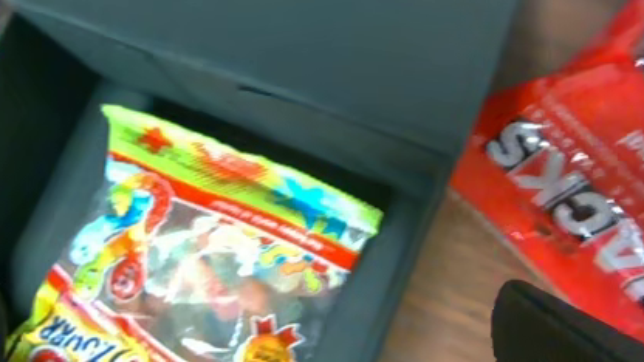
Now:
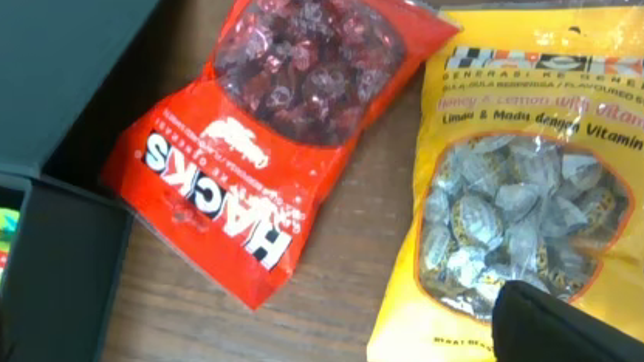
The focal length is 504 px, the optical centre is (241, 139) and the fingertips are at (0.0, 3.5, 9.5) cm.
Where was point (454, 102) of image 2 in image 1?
out of view
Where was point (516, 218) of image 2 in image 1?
out of view
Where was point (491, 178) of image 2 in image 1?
out of view
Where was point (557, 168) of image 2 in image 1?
out of view
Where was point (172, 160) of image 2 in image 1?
[540, 159]
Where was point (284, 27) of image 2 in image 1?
out of view
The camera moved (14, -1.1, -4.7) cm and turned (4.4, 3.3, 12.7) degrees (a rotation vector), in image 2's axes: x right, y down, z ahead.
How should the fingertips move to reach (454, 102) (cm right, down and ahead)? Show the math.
Match in image 1: out of view, so can't triangulate
Depth by eye ≈ 21.8 cm
Right of the camera = (x - centre x) * depth / focal length = (454 - 241) * 21.8 / 504 = 9.2 cm
Down from the camera = (y - centre y) * depth / focal length = (102 - 139) * 21.8 / 504 = -1.6 cm
From the fingertips = (right, down, depth) - fingertips = (9.2, -1.6, 21.8) - (0.0, 3.5, 9.5) = (9.2, -5.1, 12.3) cm
Between the fingers? no
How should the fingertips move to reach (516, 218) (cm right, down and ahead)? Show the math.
Match in image 1: out of view, so can't triangulate
Depth by eye ≈ 19.2 cm
Right of the camera = (x - centre x) * depth / focal length = (516 - 241) * 19.2 / 504 = 10.5 cm
Down from the camera = (y - centre y) * depth / focal length = (218 - 139) * 19.2 / 504 = 3.0 cm
From the fingertips = (right, down, depth) - fingertips = (10.5, 3.0, 19.2) - (0.0, 3.5, 9.5) = (10.5, -0.5, 9.7) cm
Between the fingers? no
